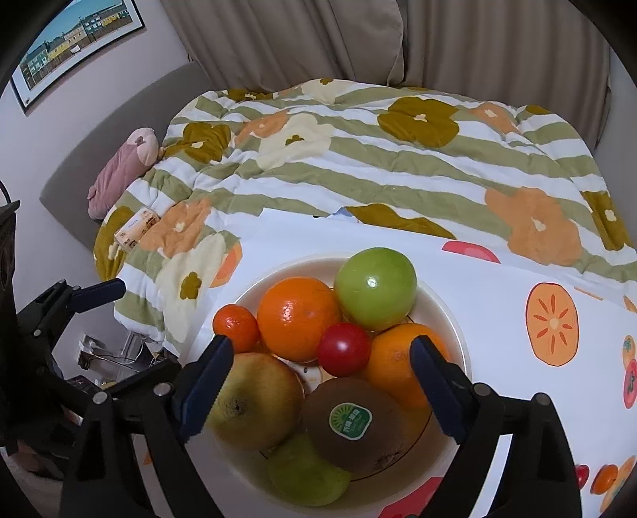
the pink plush toy located at (122, 171) distance from viewpoint (inches):
23.8
depth at the small tissue pack located at (135, 231) (inches):
22.5
the little mandarin located at (236, 327) camera depth (inches):
6.3
distance camera to the small round red tomato located at (344, 350) (inches):
5.2
